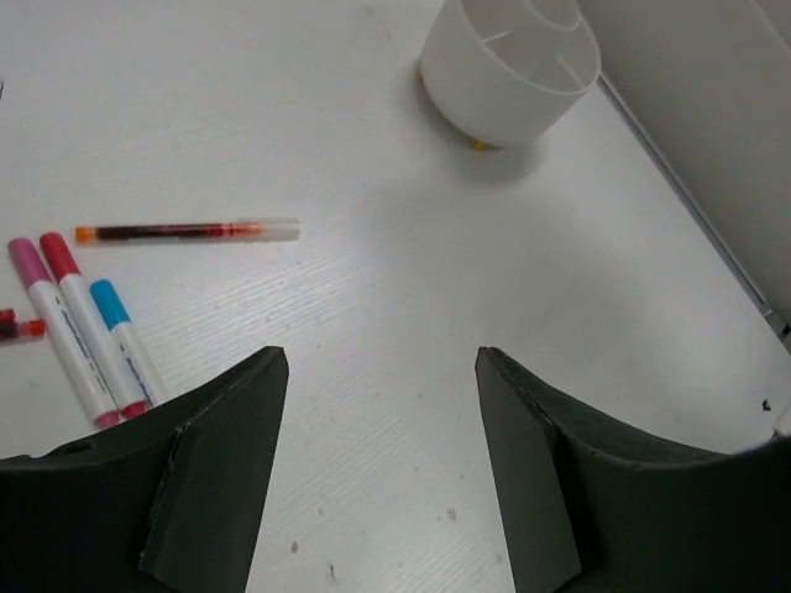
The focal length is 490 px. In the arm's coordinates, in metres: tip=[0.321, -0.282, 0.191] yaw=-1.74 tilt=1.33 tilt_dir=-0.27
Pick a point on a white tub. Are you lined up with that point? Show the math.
White tub: pixel (507, 93)
Going straight down, the gripper lands at: (277, 438)
Offset right in the picture: about 0.144 m
Offset up in the picture: about 0.270 m
Picture right, in the arm's axes = (cos(yaw), sin(yaw)) = (cos(-1.74), sin(-1.74)) = (-0.168, -0.986)
Picture up, in the arm's axes = (-sin(yaw), cos(yaw)) = (0.986, -0.168)
Move = offset right * picture right + offset up * picture up = 0.144 * (-0.168, -0.986) + 0.270 * (0.986, -0.168) = (0.242, -0.187) m
New position = tip + move = (0.321, -0.282) + (0.242, -0.187) = (0.563, -0.469) m
Length of the move = sqrt(0.242^2 + (-0.187)^2) = 0.306 m
Lined up (within 0.02 m)? 0.306 >= 0.02, so no
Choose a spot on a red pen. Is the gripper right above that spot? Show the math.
Red pen: pixel (187, 232)
Going straight down, the gripper lands at: (277, 438)
Offset right in the picture: about -0.074 m
Offset up in the picture: about 0.127 m
Picture right, in the arm's axes = (cos(yaw), sin(yaw)) = (cos(-1.74), sin(-1.74)) = (-0.168, -0.986)
Picture up, in the arm's axes = (-sin(yaw), cos(yaw)) = (0.986, -0.168)
Move = offset right * picture right + offset up * picture up = -0.074 * (-0.168, -0.986) + 0.127 * (0.986, -0.168) = (0.138, 0.052) m
New position = tip + move = (0.321, -0.282) + (0.138, 0.052) = (0.459, -0.230) m
Length of the move = sqrt(0.138^2 + 0.052^2) = 0.147 m
Lined up (within 0.02 m)? 0.147 >= 0.02, so no
